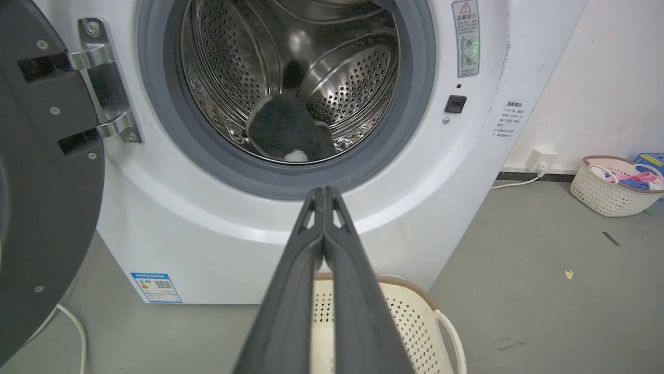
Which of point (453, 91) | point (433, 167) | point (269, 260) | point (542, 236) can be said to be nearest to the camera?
point (453, 91)

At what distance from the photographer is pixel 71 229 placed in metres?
0.27

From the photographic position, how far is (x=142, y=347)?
1.571 feet

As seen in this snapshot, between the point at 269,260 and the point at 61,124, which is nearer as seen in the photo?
the point at 61,124

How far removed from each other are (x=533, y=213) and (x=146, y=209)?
1.16 metres

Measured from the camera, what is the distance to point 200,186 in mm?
371

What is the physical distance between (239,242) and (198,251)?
0.242ft

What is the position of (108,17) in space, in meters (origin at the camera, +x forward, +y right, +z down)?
(0.245, -0.221, -0.165)

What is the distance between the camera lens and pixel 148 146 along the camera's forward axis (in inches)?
12.97

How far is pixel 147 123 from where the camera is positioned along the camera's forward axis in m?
0.31

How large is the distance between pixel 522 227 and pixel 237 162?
3.084 feet

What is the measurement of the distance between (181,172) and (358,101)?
1.553ft

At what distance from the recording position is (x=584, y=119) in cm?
91.7

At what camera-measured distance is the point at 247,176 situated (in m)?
0.37

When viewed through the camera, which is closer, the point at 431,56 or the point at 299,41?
the point at 431,56

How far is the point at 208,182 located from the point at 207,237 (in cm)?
10.0

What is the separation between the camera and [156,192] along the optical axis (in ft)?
1.18

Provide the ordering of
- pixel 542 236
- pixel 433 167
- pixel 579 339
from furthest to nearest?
1. pixel 542 236
2. pixel 579 339
3. pixel 433 167

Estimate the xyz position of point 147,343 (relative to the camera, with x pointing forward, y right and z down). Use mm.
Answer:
(485, -355, 321)

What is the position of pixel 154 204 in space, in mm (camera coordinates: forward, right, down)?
(363, -249, 34)

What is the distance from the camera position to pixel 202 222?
392 mm

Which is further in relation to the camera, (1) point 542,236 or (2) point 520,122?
(1) point 542,236

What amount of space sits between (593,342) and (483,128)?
0.66m
